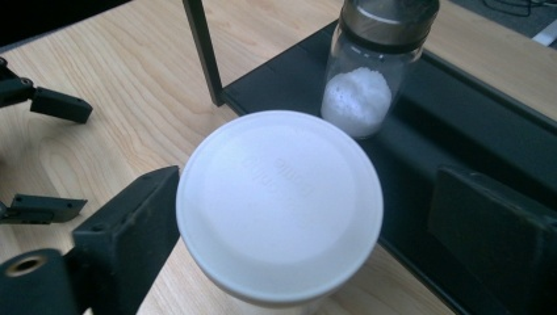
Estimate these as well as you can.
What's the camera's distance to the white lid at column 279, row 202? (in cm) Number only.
9.1
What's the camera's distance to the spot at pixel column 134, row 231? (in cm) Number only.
6.3
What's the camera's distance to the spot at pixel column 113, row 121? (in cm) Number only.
27.0
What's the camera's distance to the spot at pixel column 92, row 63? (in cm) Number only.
30.9
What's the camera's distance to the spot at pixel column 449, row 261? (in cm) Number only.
19.4
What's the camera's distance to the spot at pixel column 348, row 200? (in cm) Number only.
9.2
